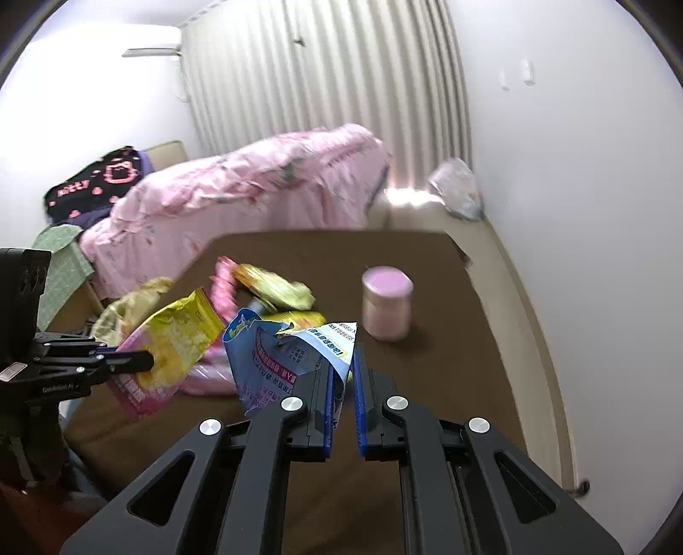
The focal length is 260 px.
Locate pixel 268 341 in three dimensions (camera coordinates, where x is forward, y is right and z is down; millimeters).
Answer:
(132, -38, 28)

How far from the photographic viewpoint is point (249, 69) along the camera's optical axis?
1.798m

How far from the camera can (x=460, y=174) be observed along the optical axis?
1.607 meters

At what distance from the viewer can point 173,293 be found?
410 mm

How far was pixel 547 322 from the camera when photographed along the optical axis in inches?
28.49

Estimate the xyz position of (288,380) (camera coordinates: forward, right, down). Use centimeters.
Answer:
(13.1, -2.8, 4.9)

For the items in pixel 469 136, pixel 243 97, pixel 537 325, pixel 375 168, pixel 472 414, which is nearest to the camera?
pixel 472 414

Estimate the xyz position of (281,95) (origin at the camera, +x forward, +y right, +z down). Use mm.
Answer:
(1948, -569, -1792)

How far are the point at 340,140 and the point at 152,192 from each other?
2.321 ft

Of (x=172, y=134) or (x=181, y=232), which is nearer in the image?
(x=181, y=232)

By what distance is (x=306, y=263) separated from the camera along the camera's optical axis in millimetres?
459

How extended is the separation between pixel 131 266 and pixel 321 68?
213.7 centimetres

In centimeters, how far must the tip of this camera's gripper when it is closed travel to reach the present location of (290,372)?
2.9

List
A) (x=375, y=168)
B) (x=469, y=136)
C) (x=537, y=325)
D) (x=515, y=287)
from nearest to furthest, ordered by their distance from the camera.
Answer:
(x=537, y=325)
(x=515, y=287)
(x=375, y=168)
(x=469, y=136)

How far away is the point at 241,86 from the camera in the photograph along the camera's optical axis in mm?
1921

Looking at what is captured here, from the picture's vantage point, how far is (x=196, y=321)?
0.209 metres

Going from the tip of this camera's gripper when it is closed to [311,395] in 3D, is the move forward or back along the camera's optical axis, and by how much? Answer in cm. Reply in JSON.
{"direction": "back", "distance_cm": 4.7}

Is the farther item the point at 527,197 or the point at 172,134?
the point at 172,134

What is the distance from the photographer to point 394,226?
175.1 centimetres

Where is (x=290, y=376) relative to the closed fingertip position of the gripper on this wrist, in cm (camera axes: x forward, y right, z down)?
(0.2, -2.8, 1.0)

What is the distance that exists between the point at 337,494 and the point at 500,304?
3.467ft

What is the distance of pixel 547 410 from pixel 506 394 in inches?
25.03

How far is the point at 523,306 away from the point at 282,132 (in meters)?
2.410

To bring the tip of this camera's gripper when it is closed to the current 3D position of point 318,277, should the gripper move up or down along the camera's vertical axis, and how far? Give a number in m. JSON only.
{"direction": "up", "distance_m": 0.052}

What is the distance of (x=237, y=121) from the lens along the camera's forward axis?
85.44 inches

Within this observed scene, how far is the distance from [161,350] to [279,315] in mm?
171
